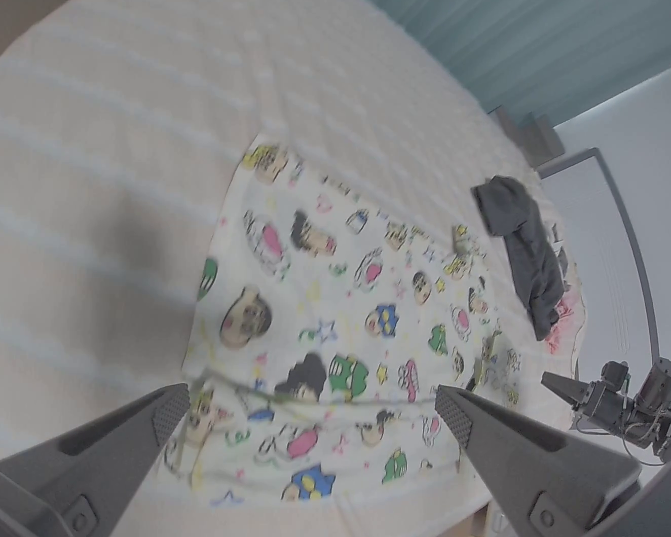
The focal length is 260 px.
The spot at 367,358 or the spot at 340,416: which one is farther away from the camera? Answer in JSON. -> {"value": "spot at 367,358"}
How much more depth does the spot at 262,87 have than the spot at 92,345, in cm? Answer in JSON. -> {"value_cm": 14.9}
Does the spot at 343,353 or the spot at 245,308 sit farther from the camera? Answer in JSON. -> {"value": "spot at 343,353"}
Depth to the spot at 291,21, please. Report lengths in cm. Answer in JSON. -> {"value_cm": 37.4}
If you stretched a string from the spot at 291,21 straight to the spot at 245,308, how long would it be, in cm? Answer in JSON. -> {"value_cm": 52.7}
